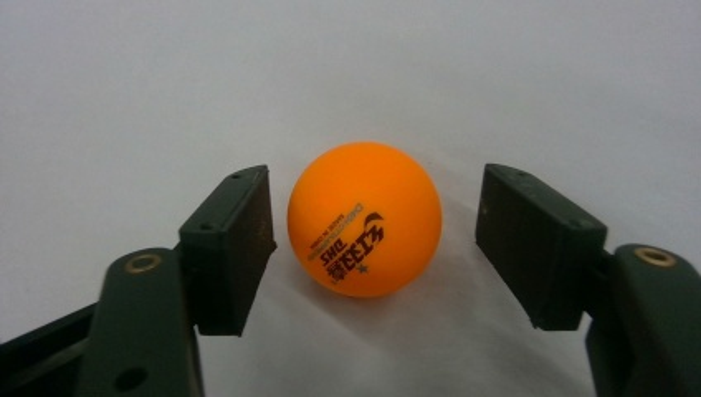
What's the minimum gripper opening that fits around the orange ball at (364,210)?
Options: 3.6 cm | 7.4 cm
3.6 cm
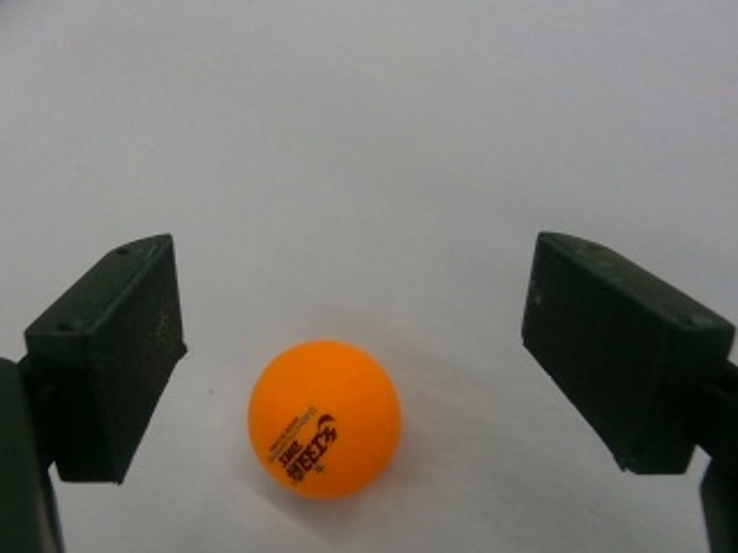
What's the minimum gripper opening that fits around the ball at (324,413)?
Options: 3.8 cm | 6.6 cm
3.8 cm
